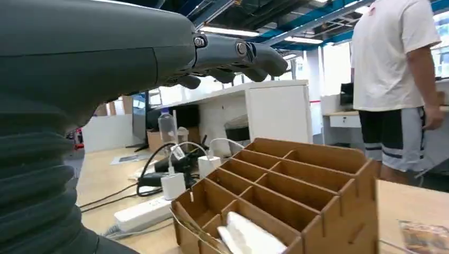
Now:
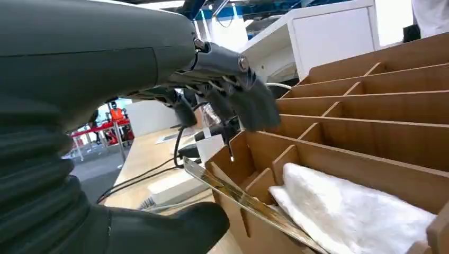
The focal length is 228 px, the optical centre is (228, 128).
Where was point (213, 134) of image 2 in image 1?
[175, 171]
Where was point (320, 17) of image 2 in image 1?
[269, 89]
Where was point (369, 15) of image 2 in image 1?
[305, 91]
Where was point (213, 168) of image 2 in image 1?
[178, 206]
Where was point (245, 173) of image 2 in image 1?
[201, 211]
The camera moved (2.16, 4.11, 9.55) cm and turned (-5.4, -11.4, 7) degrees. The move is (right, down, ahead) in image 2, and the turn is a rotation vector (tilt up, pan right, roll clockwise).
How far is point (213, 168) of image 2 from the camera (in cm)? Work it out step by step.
Same point in image 1: (178, 206)
Lens distortion: small
Corrected for the turn = (178, 206) rotated by (5.4, 11.4, -7) degrees = (233, 184)
Disparity in x = 233 - 213 = 20 px
Pixels from centre = 233 - 228 = 5 px
Depth = (focal length * move right - pixels from centre * move ahead) / disparity = (228 * 2.16 - 5 * 9.55) / 20 = (492.48 - 47.75) / 20 = 444.73 / 20 = 22.2 cm
